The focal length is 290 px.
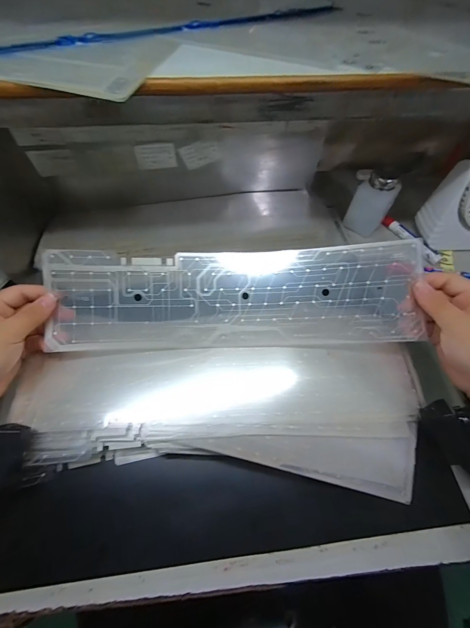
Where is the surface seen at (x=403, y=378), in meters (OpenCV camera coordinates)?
(0.191, 0.073, 0.329)

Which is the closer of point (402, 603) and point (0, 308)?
point (0, 308)

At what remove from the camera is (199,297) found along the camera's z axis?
1.122 feet

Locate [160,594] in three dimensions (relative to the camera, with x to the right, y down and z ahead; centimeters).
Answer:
(-6.8, 25.4, 26.2)

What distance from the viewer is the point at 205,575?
0.268m

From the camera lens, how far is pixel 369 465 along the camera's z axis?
0.988 feet

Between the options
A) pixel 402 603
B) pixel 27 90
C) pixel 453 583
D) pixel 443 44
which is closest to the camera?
pixel 27 90

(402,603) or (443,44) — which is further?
(402,603)

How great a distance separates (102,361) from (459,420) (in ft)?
1.227

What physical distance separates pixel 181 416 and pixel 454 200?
0.475 metres

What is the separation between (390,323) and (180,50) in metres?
0.341

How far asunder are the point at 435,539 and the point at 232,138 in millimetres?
558

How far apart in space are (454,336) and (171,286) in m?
0.300

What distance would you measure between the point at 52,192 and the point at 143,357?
36.2 centimetres

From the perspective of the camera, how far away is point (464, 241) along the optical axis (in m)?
0.463

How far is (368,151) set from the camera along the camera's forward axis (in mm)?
626

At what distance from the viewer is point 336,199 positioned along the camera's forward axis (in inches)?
21.40

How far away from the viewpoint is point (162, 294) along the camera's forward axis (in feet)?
1.110

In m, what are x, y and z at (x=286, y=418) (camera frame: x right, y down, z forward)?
(0.055, 0.111, 0.306)

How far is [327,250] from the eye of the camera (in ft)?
1.112

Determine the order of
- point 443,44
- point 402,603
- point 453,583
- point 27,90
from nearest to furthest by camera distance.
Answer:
point 27,90 < point 443,44 < point 402,603 < point 453,583

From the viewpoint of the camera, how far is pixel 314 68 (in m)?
0.251

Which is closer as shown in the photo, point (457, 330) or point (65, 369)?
point (457, 330)
